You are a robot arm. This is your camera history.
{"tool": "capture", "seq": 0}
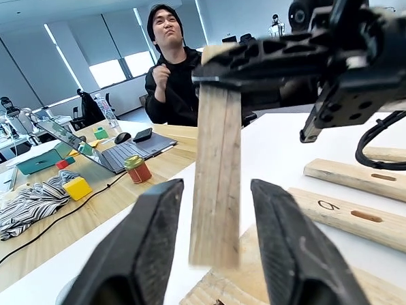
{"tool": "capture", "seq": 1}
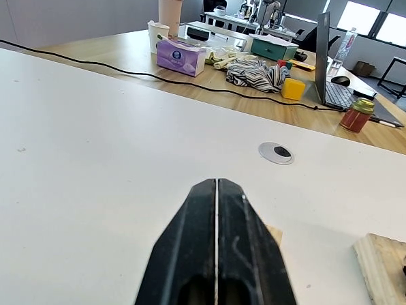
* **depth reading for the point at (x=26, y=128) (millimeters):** 282
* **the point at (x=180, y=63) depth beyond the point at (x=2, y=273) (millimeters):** 469
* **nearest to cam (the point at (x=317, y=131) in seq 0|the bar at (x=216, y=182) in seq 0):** bar at (x=216, y=182) in seq 0
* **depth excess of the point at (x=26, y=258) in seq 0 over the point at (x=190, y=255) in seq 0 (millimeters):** 323
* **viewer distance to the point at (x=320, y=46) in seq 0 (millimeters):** 116
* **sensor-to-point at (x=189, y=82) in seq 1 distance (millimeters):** 581
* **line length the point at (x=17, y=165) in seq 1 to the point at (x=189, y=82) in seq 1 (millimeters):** 440
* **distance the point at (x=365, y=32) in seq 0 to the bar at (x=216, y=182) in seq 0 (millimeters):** 113
